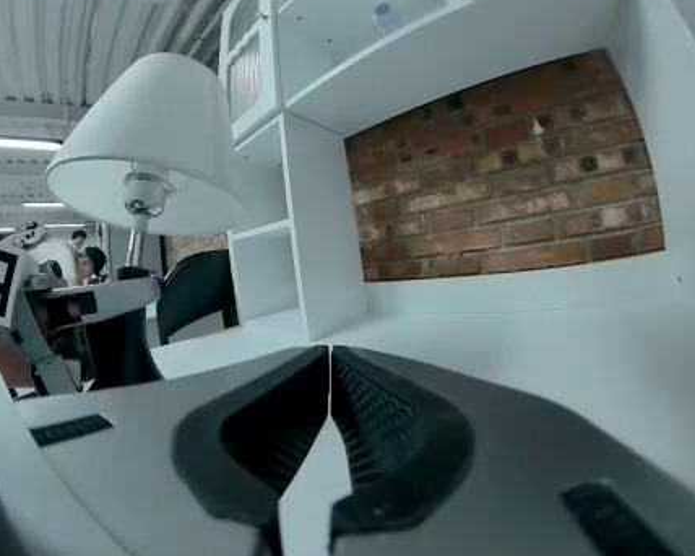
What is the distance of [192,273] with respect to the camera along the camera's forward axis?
597 millimetres

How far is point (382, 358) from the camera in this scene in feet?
0.338

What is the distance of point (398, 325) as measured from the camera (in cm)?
55.1

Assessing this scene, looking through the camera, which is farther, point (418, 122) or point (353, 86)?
point (418, 122)

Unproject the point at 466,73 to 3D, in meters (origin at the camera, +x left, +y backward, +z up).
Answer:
(-0.259, -0.374, 0.410)

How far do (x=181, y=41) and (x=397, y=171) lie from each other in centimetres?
184.1

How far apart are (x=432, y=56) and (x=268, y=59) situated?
383 mm

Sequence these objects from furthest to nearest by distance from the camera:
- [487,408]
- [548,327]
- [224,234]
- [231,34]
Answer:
[224,234] > [231,34] > [548,327] > [487,408]

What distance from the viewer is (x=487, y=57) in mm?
319

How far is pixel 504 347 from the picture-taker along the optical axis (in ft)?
1.214

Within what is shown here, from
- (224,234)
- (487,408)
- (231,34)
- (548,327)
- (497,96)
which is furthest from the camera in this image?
(224,234)

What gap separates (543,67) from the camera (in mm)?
350

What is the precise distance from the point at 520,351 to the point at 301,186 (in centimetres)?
50.6

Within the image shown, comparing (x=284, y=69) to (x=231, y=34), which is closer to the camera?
(x=284, y=69)

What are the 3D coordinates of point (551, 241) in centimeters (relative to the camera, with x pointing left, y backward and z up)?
(-45.2, -45.7, 6.2)

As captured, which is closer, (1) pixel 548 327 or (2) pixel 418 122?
(1) pixel 548 327

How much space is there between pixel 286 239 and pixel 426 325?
20.07 inches

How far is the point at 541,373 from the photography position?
281mm

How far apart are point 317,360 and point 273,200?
74.1 centimetres

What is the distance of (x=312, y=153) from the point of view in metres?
0.521

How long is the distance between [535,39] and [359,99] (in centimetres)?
38.3

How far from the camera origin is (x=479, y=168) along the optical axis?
0.511m

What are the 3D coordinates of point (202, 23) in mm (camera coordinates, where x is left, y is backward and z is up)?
(958, -911, 1611)
